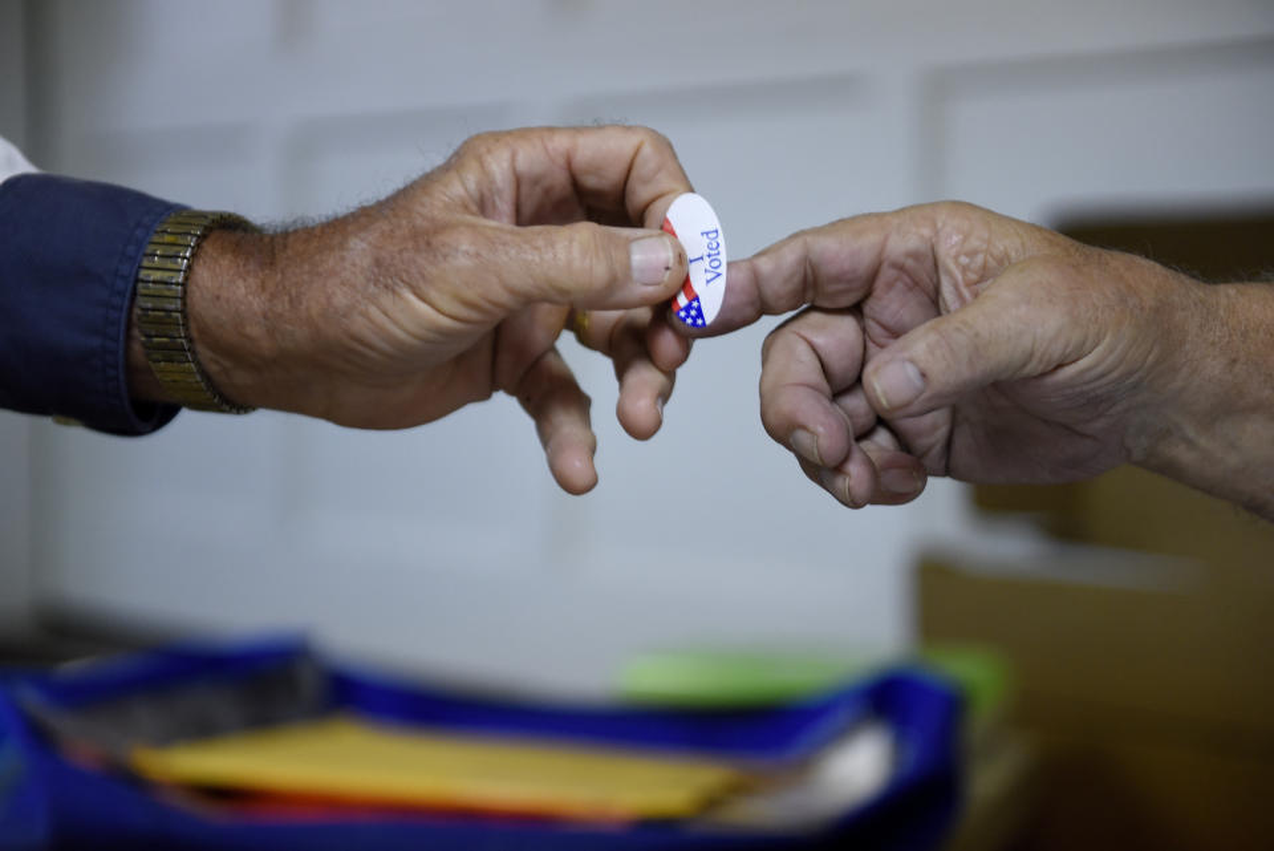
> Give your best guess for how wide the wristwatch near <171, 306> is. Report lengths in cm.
1.5 centimeters.
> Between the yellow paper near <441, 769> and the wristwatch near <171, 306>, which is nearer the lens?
The wristwatch.
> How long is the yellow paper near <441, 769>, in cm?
28.3 centimeters.
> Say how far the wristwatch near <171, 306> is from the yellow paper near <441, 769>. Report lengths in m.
0.345 meters.
